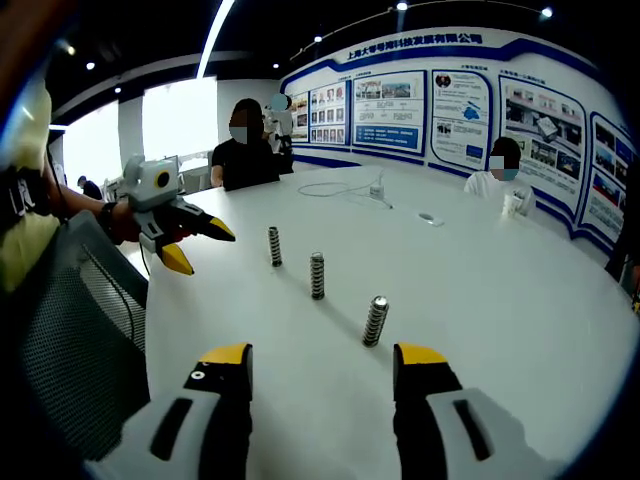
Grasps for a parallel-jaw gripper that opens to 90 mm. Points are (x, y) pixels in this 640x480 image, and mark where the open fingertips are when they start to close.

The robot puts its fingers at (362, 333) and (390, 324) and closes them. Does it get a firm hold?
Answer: Yes

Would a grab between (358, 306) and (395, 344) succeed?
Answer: Yes

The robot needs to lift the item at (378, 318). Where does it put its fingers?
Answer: [[358, 332], [388, 318]]

